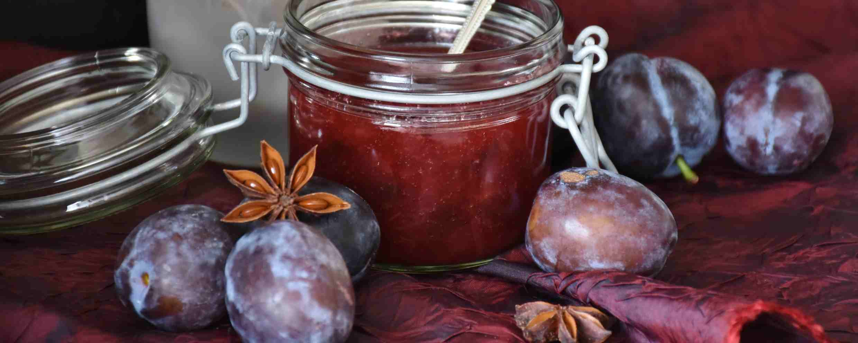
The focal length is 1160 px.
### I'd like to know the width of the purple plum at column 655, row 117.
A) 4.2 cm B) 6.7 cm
A

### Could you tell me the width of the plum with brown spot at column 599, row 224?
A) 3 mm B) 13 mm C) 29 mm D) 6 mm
C

